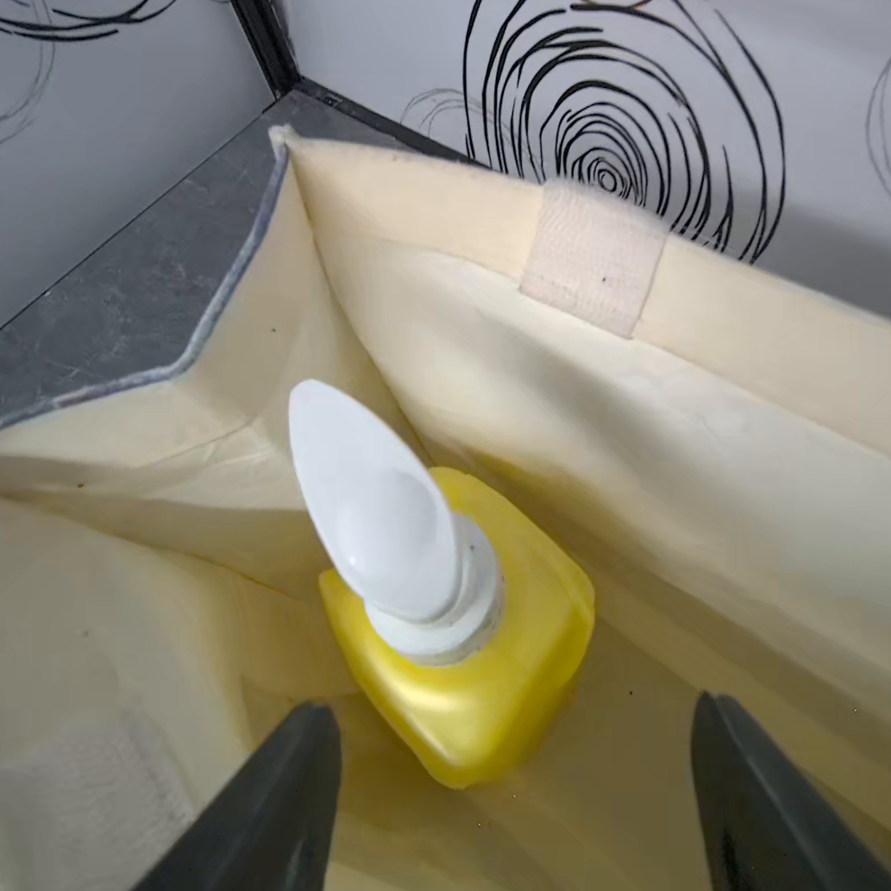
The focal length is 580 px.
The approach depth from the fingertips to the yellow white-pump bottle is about 1.3 in.
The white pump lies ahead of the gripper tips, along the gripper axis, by 1.0 in.
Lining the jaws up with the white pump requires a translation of 0.8 in to the left and 0.5 in up.
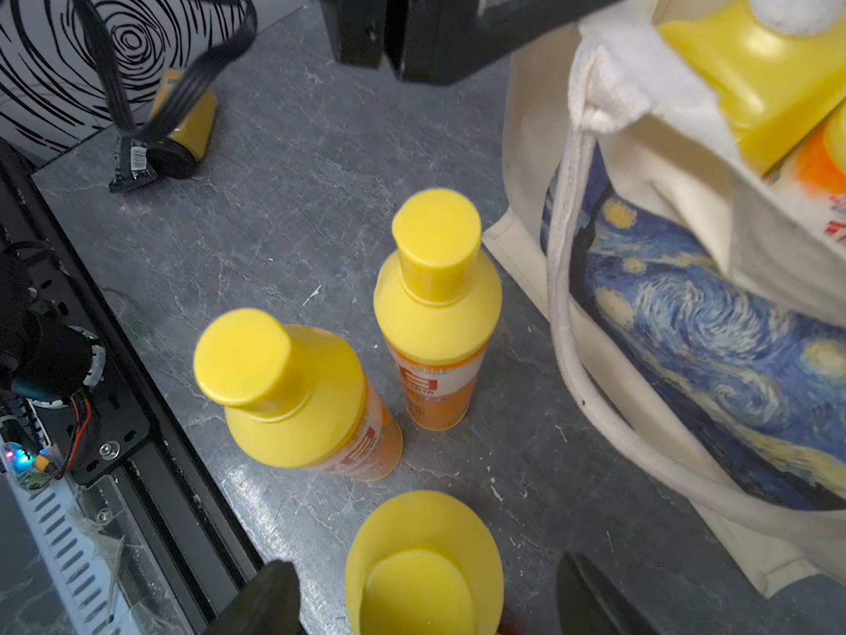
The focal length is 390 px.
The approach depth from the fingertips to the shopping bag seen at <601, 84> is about 3.4 in.
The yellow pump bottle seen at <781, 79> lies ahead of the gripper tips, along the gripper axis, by 5.4 in.
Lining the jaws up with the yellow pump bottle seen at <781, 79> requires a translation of 5.9 in to the right and 4.3 in up.
